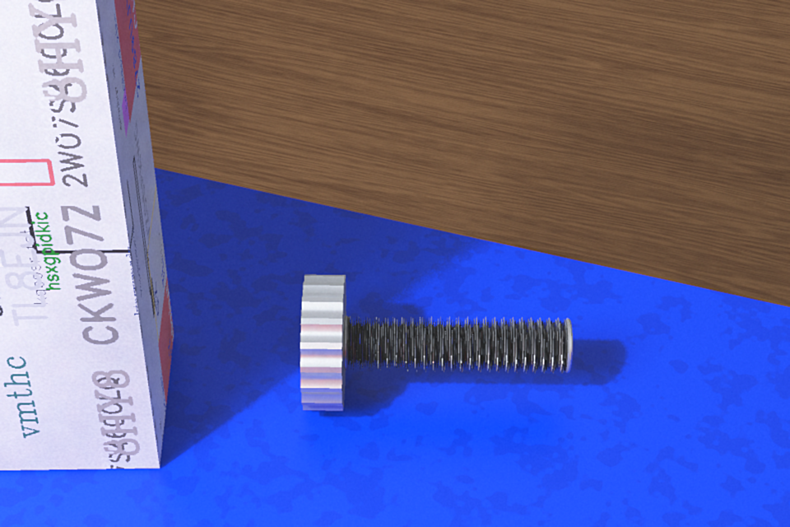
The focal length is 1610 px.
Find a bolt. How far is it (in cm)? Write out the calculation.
Location: (411, 343)
Endpoints: (300, 342), (572, 342)
Size in pixels = 572 − 300 = 272 px
Physical size ≈ 7.6 cm
Distance from the camera = focal length × physical size ÷ size in pixels = 1610 × 7.6 ÷ 272 = 45.0 cm
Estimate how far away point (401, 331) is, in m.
0.449
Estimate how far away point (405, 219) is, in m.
1.789
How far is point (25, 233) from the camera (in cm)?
38.4
